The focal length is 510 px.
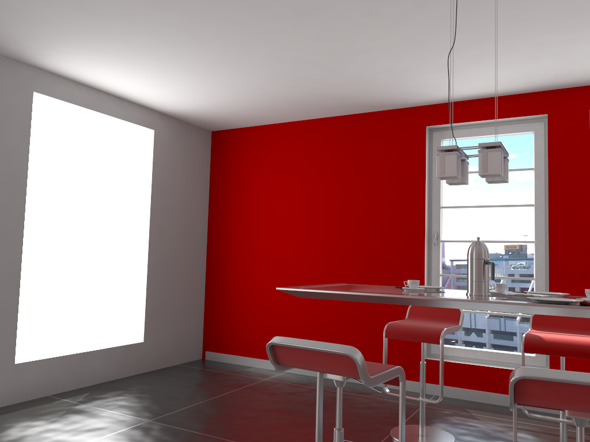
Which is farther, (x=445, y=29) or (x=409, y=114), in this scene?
(x=409, y=114)

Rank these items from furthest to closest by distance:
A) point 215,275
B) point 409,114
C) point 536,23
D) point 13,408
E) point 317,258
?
point 215,275 > point 317,258 > point 409,114 > point 13,408 > point 536,23

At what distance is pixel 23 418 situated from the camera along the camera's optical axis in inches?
139

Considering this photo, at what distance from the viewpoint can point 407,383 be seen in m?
4.57

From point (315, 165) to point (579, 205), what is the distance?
2405mm

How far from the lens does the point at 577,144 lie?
13.4ft

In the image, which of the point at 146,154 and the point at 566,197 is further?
the point at 146,154

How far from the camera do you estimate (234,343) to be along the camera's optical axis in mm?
5538

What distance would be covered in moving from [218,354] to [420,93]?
3.43 m

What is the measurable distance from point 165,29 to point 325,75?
4.27 ft

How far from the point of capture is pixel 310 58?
3692 mm

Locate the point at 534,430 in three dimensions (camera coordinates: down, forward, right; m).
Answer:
(1.47, 3.59, 1.68)

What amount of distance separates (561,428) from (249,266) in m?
3.33

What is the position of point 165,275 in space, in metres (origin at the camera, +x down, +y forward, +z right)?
(0.57, 5.25, -1.33)

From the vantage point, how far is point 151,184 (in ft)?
16.7

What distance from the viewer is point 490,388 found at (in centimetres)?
425

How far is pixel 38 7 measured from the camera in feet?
9.97

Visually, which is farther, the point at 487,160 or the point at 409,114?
the point at 409,114

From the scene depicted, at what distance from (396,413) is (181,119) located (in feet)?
11.8

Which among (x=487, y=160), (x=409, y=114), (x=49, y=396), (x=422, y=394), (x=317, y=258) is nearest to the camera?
(x=487, y=160)

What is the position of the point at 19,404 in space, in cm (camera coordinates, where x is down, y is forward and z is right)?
(138, 383, -206)

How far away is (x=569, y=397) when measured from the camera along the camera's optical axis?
1471 mm

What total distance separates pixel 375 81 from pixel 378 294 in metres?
2.31
